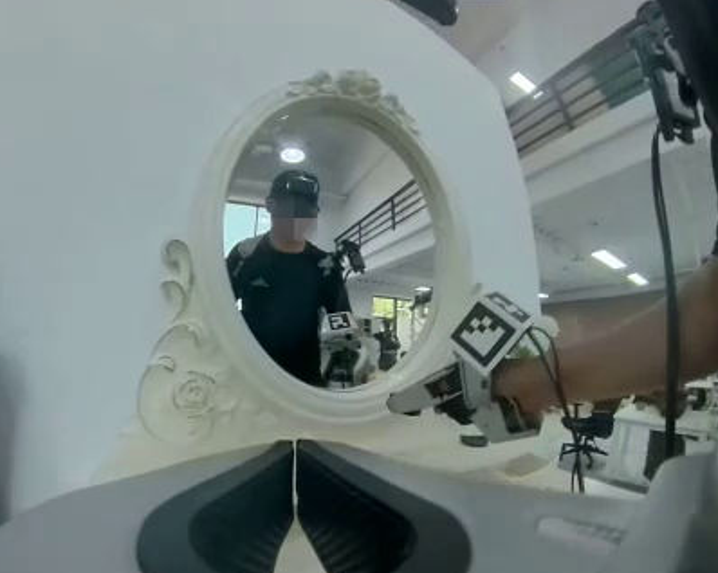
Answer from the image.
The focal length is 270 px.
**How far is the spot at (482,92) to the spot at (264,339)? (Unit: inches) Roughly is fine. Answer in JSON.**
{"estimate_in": 44}

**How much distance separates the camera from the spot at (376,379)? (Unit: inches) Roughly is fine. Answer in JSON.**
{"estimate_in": 19}

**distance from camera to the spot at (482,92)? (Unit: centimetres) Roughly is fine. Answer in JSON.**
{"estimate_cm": 89}

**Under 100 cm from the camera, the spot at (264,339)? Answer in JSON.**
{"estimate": true}

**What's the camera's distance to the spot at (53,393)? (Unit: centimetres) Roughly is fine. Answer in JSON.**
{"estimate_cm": 23}

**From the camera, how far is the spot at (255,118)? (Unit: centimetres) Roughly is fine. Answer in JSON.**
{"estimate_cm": 42}

